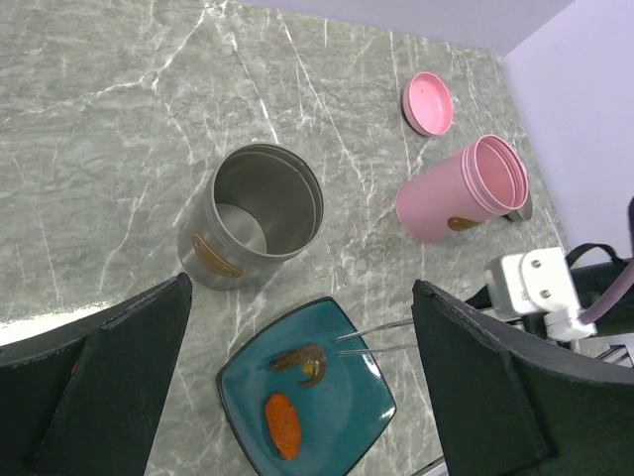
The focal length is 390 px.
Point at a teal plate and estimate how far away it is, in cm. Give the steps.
Pixel: (344, 412)
Opposite edges: (238, 441), (374, 359)
Size in the image = sqrt((374 - 238)**2 + (441 - 359)**2) = 159 px
Real size ~ 18.9 cm
Distance from the camera = focal length * real size / size in the image = 390 * 18.9 / 159 = 46.4 cm
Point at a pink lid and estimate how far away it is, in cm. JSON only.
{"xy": [428, 108], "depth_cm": 70.7}
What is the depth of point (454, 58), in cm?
81.7
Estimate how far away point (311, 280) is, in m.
0.503
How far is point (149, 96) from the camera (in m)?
0.469
